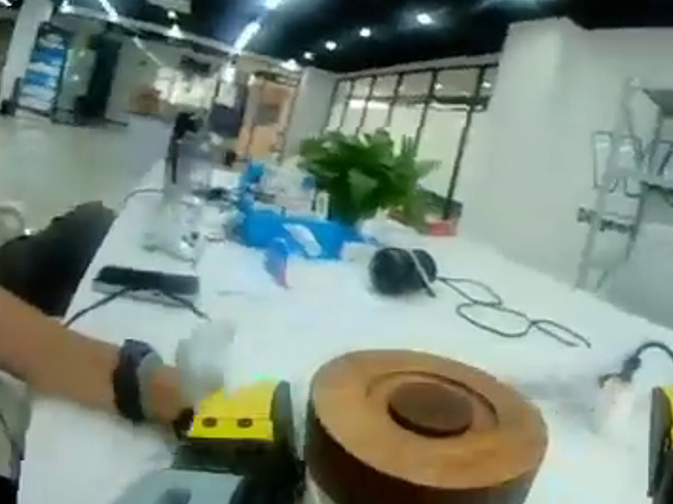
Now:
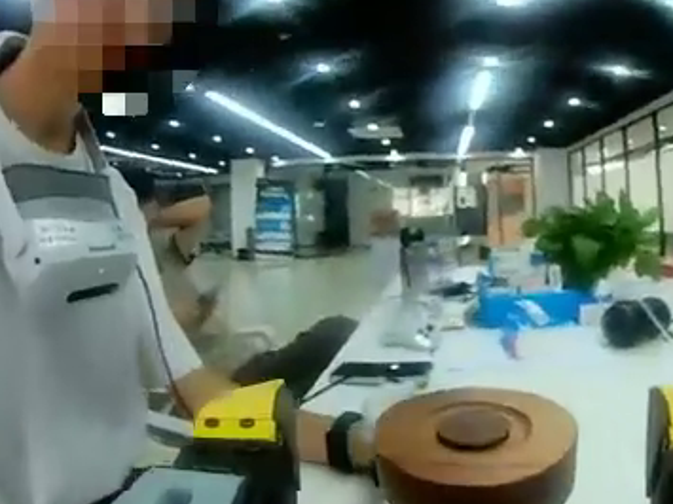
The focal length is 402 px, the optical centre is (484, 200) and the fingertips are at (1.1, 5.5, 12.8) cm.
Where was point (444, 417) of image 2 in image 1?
[394, 390]
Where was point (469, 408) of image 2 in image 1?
[416, 379]
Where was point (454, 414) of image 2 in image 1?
[403, 386]
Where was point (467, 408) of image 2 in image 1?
[414, 379]
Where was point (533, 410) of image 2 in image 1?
[486, 389]
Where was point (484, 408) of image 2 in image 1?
[434, 381]
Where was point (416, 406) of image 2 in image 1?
[353, 371]
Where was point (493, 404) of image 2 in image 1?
[442, 377]
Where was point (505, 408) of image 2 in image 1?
[457, 384]
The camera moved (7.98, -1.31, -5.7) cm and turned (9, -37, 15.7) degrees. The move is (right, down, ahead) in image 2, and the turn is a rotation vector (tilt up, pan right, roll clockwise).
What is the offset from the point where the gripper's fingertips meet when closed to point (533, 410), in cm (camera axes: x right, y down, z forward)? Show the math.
Same point in image 1: (486, 389)
Lens distortion: large, but it has little effect on this depth
Corrected for the turn = (486, 389) rotated by (-9, 37, -15.7) degrees = (906, 500)
Parallax in x = 906 - 533 = 373 px
Pixels from centre = 906 - 484 = 422 px
Depth = (focal length * move right - pixels from centre * move ahead) / parallax = (402 * 7.98 - 422 * (-5.7)) / 373 = (3207.96 - (-2405.4)) / 373 = 5613.36 / 373 = 15.0 cm
Right of the camera: about 2.0 cm
Down from the camera: about 8.7 cm
Offset = (right, down, depth) - fingertips = (2.0, 8.7, 15.0) - (1.1, 5.5, 12.8) = (0.9, 3.2, 2.2) cm
Between the fingers? no
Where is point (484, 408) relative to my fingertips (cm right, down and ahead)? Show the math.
Same point in image 1: (434, 381)
Lens distortion: large, but it has little effect on this depth
Corrected for the turn = (434, 381) rotated by (-9, 37, -15.7) degrees = (807, 479)
Parallax in x = 807 - 484 = 323 px
Pixels from centre = 807 - 484 = 323 px
Depth = (focal length * move right - pixels from centre * move ahead) / parallax = (402 * 7.98 - 323 * (-5.7)) / 323 = (3207.96 - (-1841.1)) / 323 = 5049.06 / 323 = 15.6 cm
Right of the camera: about 0.0 cm
Down from the camera: about 8.9 cm
Offset = (right, down, depth) - fingertips = (0.0, 8.9, 15.6) - (1.1, 5.5, 12.8) = (-1.1, 3.4, 2.8) cm
Between the fingers? no
